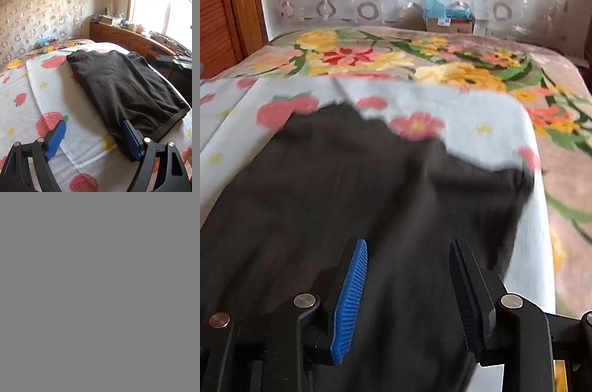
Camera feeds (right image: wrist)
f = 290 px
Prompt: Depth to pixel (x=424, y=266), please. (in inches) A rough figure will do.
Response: 7 in

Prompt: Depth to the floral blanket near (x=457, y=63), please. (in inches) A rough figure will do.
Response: 40 in

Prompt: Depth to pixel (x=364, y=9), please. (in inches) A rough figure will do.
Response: 69 in

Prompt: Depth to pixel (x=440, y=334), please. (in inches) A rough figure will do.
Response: 6 in

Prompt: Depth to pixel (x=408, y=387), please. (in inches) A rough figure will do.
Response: 5 in

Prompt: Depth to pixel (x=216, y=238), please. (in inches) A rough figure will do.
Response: 7 in

